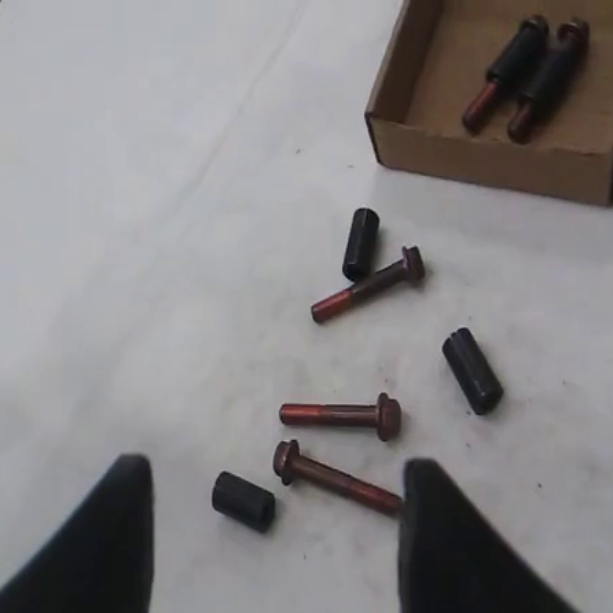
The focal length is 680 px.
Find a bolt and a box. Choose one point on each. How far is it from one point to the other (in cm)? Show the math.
Bolt: at (292, 466), depth ≈ 31.8 cm
Box: at (444, 41), depth ≈ 40.5 cm
Difference across the image ≈ 24.8 cm
Depth difference = 40.5 − 31.8 = 8.7 cm
Straight-line distance = √(difference across the image² + depth difference²) = √(24.8² + 8.7²) = 26.3 cm
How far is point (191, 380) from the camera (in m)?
0.38
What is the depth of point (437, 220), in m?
0.35
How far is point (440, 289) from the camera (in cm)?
33.5
